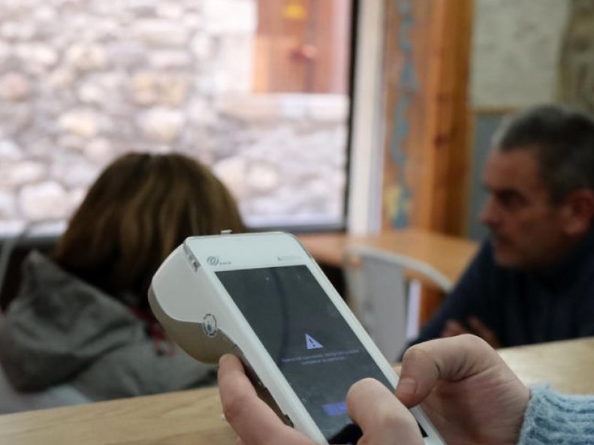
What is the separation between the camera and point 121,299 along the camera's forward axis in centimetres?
179

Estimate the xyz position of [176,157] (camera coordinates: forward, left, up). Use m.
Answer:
(1.86, 0.21, 0.11)

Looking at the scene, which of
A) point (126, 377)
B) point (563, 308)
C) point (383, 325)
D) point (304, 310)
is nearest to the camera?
point (304, 310)

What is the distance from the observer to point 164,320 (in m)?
0.73

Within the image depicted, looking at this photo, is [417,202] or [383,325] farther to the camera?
[417,202]

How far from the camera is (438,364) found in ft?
2.42

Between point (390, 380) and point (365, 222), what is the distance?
3729mm

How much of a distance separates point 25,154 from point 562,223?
2.15 meters

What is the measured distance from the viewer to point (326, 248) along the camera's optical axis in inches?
147

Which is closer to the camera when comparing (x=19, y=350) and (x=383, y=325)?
(x=19, y=350)

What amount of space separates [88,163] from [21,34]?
0.52 metres

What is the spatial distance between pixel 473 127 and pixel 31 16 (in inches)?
66.9

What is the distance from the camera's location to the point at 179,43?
159 inches

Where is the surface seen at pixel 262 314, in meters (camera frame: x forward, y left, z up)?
(0.72, 0.02, -0.06)

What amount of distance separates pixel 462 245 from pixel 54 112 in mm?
1534

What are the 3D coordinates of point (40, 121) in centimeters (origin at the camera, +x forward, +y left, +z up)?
(387, 91, 36)

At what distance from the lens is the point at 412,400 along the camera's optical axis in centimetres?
70

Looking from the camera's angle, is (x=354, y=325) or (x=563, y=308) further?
(x=563, y=308)

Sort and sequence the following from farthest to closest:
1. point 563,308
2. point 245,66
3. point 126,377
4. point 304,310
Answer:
point 245,66 > point 563,308 > point 126,377 > point 304,310

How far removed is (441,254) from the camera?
365cm

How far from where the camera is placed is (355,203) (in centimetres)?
446

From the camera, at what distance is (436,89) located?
4.11m

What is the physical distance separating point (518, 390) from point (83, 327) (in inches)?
40.3
